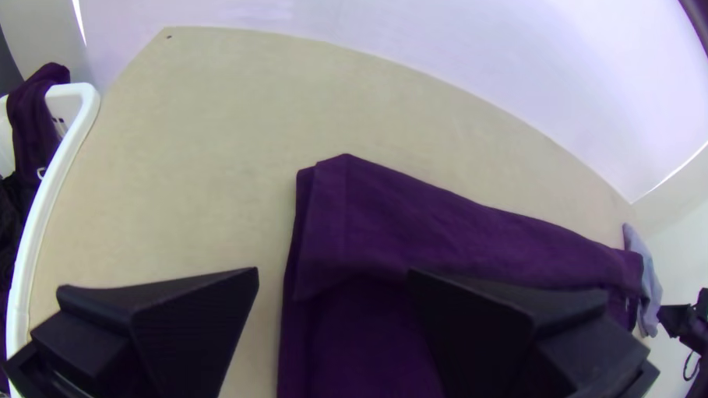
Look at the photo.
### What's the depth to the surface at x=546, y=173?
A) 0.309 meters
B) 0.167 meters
A

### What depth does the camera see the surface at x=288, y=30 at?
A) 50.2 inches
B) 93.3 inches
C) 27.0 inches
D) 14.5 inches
D

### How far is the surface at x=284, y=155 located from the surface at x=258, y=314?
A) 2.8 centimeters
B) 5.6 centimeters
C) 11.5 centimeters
C

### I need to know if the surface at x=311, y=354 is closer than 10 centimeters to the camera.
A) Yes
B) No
B

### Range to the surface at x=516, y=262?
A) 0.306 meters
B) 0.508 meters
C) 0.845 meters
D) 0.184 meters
D

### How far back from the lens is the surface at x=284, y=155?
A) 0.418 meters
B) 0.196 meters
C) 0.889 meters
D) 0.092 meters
B

